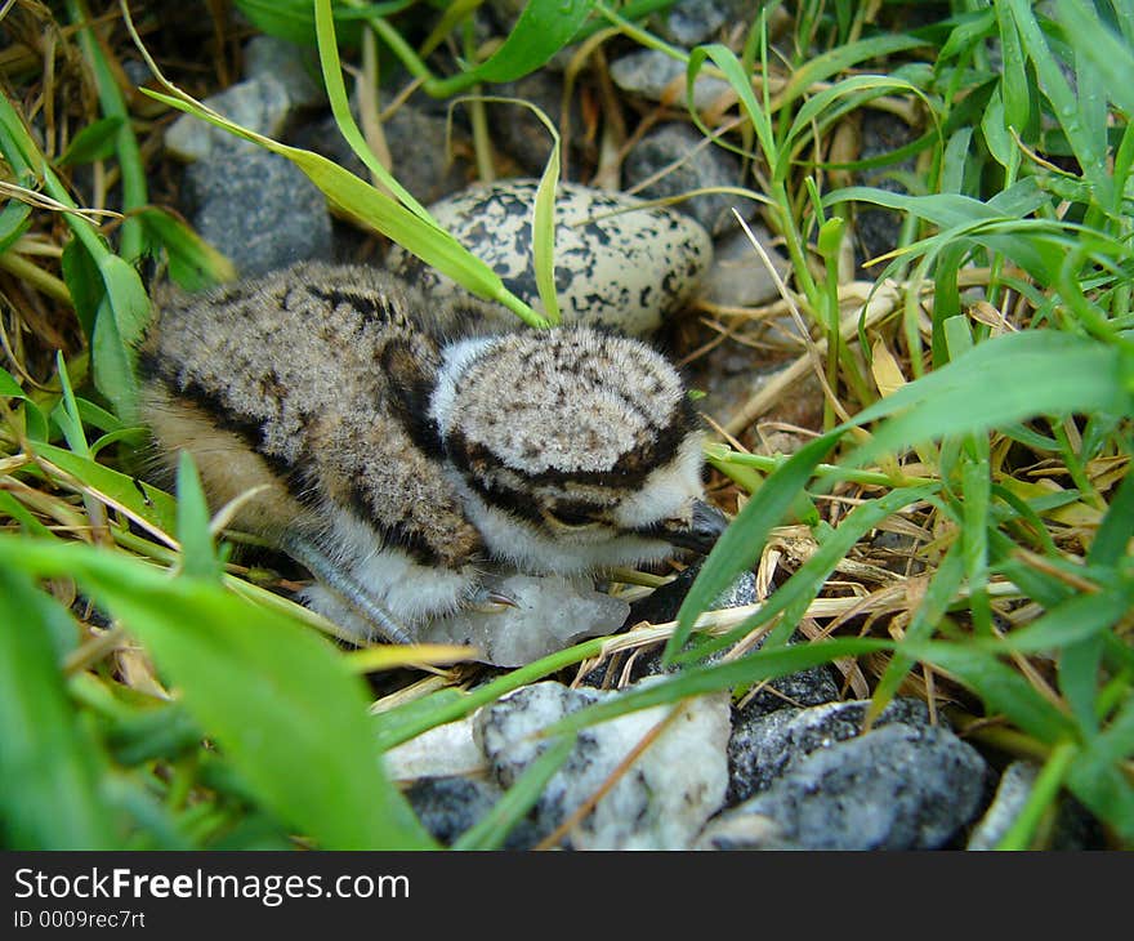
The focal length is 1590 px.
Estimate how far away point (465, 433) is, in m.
0.167
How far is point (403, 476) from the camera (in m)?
0.169
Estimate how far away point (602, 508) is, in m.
0.165
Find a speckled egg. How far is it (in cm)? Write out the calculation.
Location: (585, 254)
Endpoints: (394, 246), (706, 267)
Size in pixels = sqrt((706 - 394)^2 + (267 - 246)^2) = 313 px
Real size ≈ 4.0 cm
Distance from the camera = focal length * real size / size in pixels = 1590 * 4.0 / 313 = 20.3 cm
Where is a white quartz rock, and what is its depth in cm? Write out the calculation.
Location: (599, 750)
Endpoints: (476, 735), (723, 789)
Size in pixels = sqrt((723 - 476)^2 + (789 - 735)^2) = 253 px
Real size ≈ 2.3 cm
Distance from the camera = focal length * real size / size in pixels = 1590 * 2.3 / 253 = 14.5 cm
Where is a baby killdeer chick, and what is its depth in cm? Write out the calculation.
Location: (423, 438)
Endpoints: (144, 382), (722, 516)
Size in pixels = sqrt((722 - 144)^2 + (516 - 382)^2) = 593 px
Real size ≈ 6.4 cm
Distance from the camera = focal length * real size / size in pixels = 1590 * 6.4 / 593 = 17.2 cm
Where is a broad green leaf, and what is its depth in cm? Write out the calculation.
Location: (383, 217)
Endpoints: (143, 89), (545, 321)
Size in pixels = sqrt((545 - 143)^2 + (321 - 89)^2) = 464 px
Real size ≈ 5.2 cm
Distance from the camera = focal length * real size / size in pixels = 1590 * 5.2 / 464 = 17.8 cm
